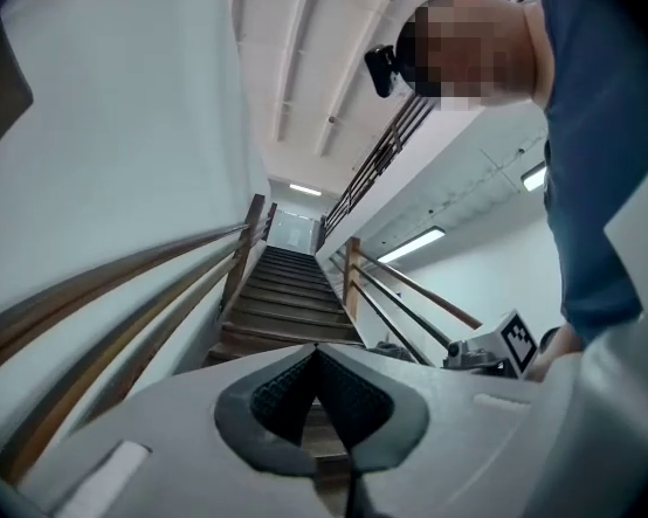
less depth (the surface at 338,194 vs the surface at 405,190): The surface at 405,190
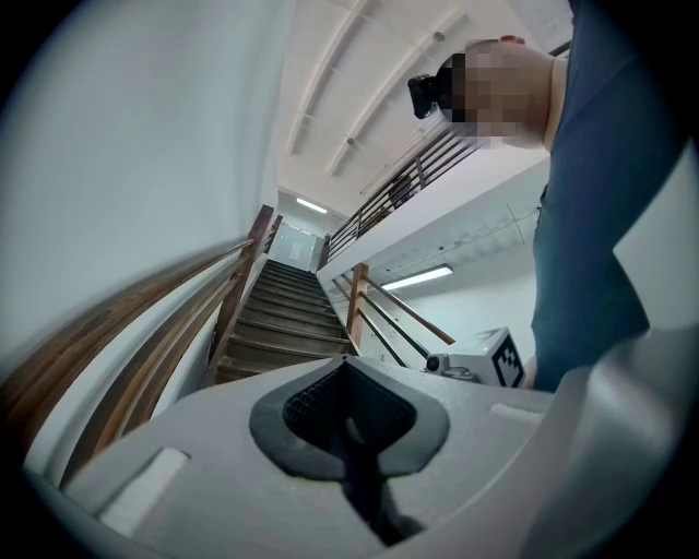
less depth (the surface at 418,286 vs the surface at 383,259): The surface at 383,259
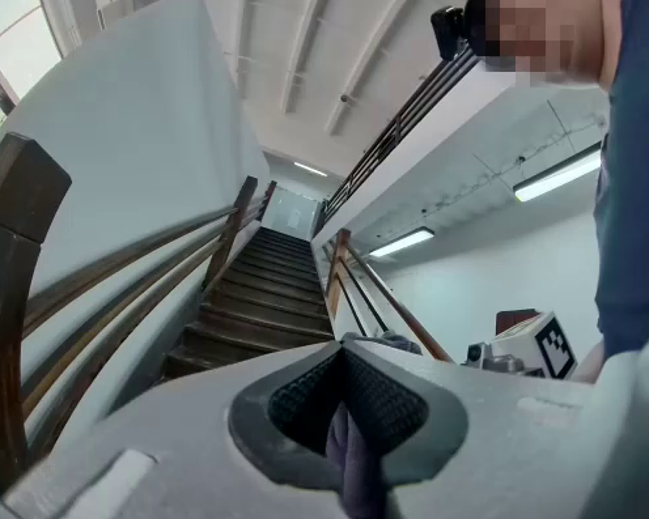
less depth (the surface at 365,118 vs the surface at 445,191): The surface at 445,191
